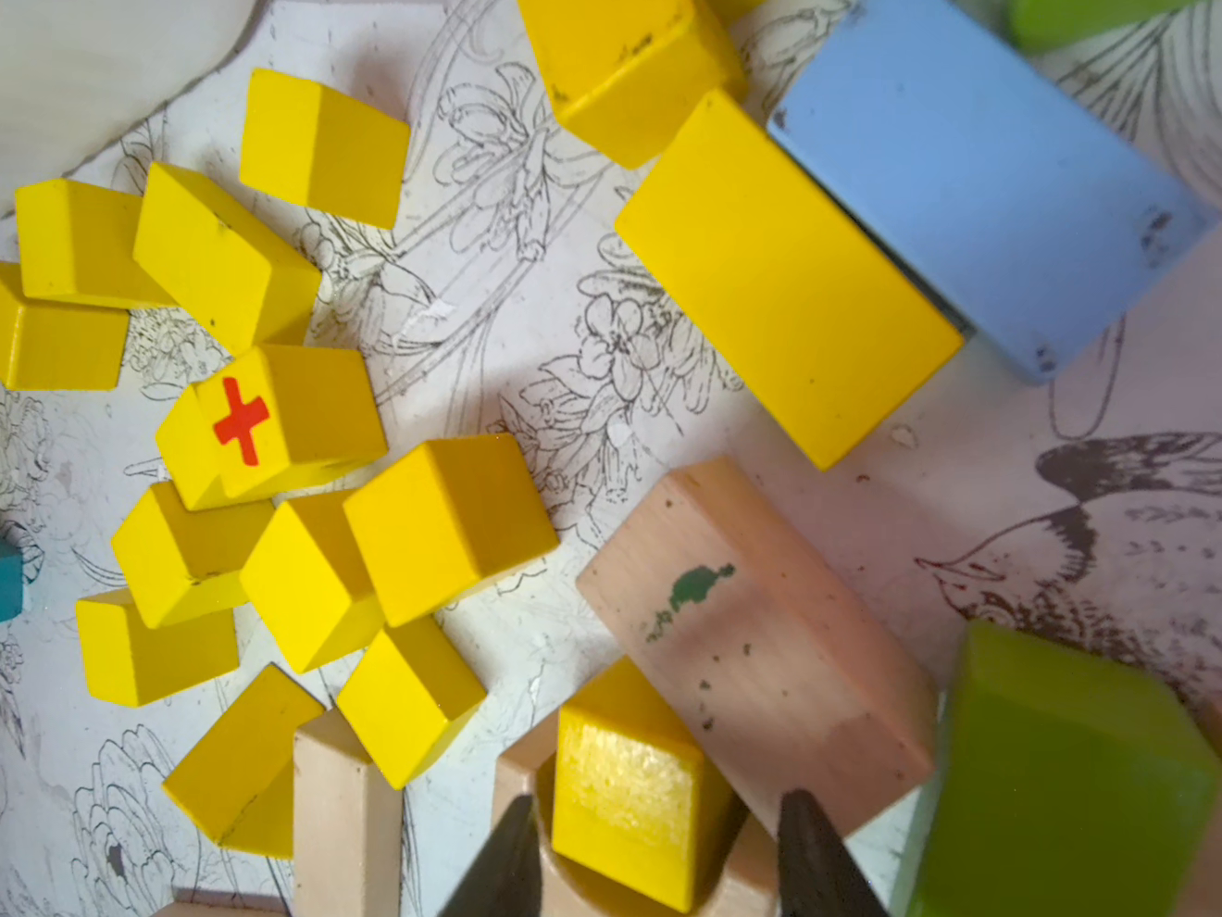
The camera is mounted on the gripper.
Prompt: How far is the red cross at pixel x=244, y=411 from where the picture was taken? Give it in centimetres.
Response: 15.2 centimetres.

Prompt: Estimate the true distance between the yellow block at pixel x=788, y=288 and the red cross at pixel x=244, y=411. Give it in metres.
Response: 0.131 metres.

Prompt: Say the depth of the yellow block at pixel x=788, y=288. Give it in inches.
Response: 4.3 inches.

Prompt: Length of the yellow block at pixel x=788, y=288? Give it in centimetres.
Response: 5.9 centimetres.

